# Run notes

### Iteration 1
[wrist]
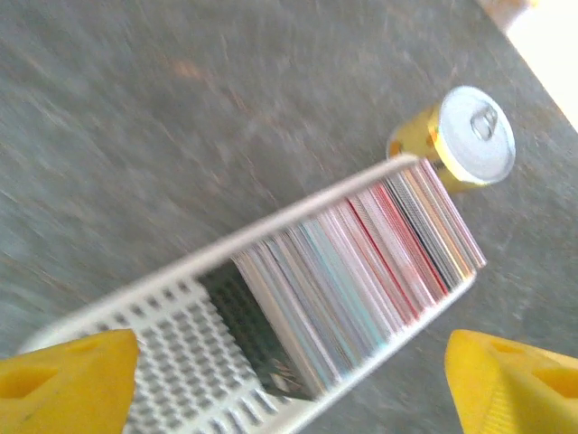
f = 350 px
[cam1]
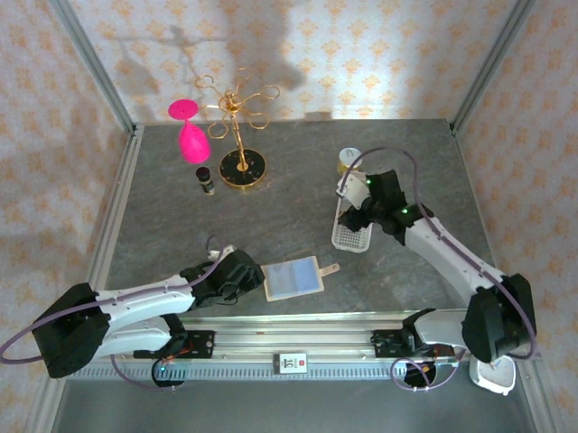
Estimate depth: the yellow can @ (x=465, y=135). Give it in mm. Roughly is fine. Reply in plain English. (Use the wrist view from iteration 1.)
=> Judging by eye, the yellow can @ (x=465, y=135) is 256mm from the camera.

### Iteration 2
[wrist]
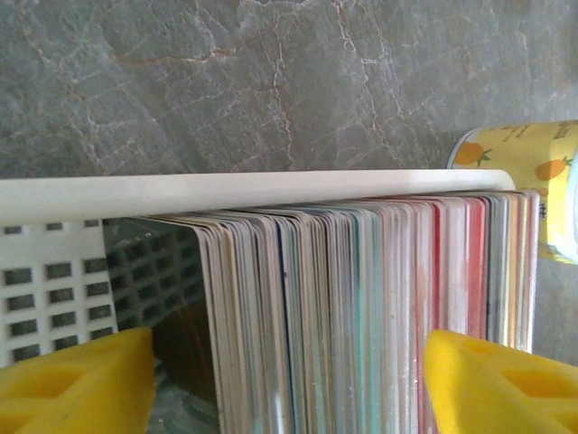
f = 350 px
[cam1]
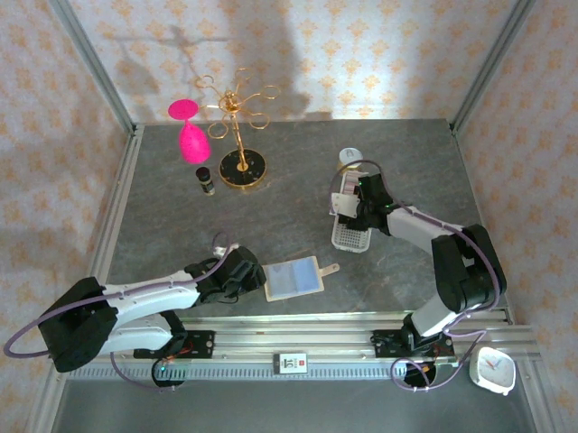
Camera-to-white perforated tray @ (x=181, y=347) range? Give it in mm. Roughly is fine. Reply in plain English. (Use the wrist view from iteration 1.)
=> The camera is separated from the white perforated tray @ (x=181, y=347) by 211mm.
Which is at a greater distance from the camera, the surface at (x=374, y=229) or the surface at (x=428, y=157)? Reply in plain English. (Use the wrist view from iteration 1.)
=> Between the surface at (x=374, y=229) and the surface at (x=428, y=157), the one lying at greater depth is the surface at (x=428, y=157).
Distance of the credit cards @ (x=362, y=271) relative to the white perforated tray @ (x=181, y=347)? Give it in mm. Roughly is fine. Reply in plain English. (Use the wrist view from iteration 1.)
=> The white perforated tray @ (x=181, y=347) and the credit cards @ (x=362, y=271) are 117mm apart.
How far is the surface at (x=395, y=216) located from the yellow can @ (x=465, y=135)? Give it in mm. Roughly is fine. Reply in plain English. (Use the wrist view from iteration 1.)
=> The surface at (x=395, y=216) and the yellow can @ (x=465, y=135) sit about 91mm from each other.
